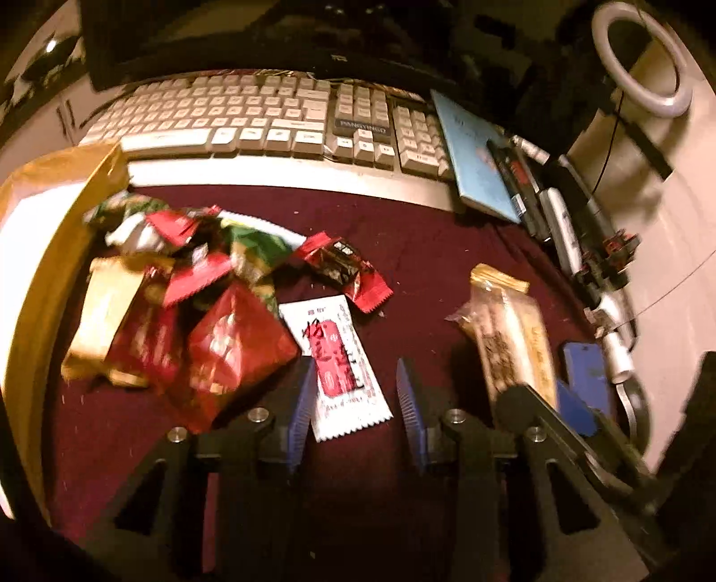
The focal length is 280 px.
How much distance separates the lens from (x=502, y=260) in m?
0.212

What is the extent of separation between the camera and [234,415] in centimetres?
11.4

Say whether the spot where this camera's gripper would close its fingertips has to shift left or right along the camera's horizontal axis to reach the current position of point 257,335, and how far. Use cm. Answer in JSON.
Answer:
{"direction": "left", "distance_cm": 4.3}

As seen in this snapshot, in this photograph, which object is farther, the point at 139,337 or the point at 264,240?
the point at 264,240

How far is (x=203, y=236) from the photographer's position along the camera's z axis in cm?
13.1

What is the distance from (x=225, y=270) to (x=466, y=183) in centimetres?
19.7

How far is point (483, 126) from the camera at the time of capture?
270 millimetres

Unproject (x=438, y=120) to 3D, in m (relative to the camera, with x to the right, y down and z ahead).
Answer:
(0.094, -0.197, 0.254)

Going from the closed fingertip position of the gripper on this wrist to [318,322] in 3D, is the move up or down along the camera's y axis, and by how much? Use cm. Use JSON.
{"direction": "up", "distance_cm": 2.1}

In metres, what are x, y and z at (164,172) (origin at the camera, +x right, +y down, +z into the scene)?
(-0.161, -0.104, 0.174)

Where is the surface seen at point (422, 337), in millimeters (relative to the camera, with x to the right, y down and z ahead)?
(40, 25, 159)

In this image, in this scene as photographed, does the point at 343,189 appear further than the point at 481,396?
Yes

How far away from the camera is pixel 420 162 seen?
219mm

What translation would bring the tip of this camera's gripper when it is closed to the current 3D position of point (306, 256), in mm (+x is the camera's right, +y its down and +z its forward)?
(-26, -56, 16)

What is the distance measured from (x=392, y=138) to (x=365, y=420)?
240 millimetres

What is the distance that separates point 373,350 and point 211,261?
96 mm

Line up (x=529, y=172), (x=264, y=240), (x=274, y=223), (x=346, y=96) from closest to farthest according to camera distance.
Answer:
(x=264, y=240) < (x=274, y=223) < (x=346, y=96) < (x=529, y=172)

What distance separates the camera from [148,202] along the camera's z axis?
0.135 metres

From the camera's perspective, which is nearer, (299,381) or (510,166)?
(299,381)

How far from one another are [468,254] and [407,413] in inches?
5.95

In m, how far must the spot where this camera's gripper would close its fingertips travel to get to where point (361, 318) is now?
0.034

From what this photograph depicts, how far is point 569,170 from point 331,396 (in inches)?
12.91

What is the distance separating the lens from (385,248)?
0.612 feet

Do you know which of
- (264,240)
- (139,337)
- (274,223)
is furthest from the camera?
(274,223)

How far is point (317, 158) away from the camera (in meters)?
0.211

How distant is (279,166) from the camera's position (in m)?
0.201

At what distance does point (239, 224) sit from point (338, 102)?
190 mm
